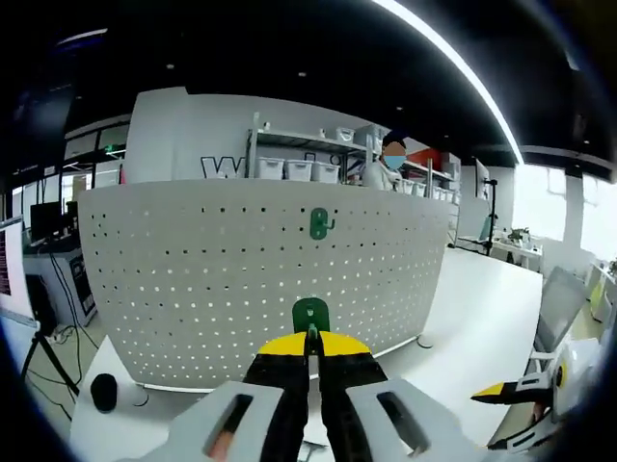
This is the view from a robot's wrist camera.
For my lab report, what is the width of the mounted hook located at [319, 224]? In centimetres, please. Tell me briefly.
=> The mounted hook located at [319, 224] is approximately 3.8 cm in width.
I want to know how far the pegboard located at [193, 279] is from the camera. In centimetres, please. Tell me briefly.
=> The range from the camera to the pegboard located at [193, 279] is 23.2 cm.
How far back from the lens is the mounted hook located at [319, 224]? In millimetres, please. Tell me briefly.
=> Looking through the camera, the mounted hook located at [319, 224] is about 281 mm away.
